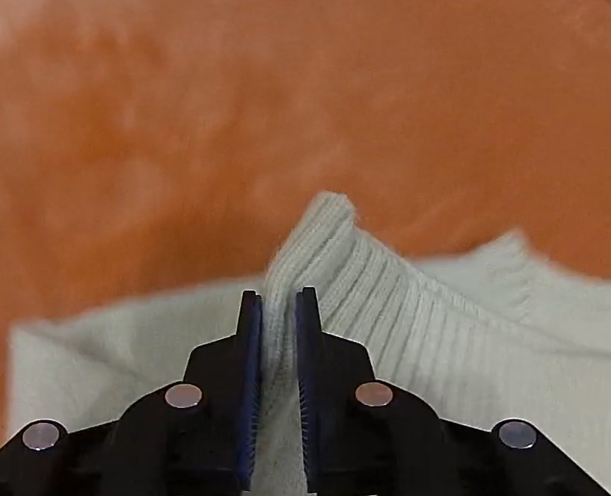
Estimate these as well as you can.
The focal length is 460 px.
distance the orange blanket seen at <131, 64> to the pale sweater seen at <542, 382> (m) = 0.264
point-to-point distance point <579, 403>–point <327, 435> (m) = 0.194
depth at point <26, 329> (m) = 0.141
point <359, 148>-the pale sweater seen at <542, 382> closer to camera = pale sweater seen at <542, 382>
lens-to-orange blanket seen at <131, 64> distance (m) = 0.217
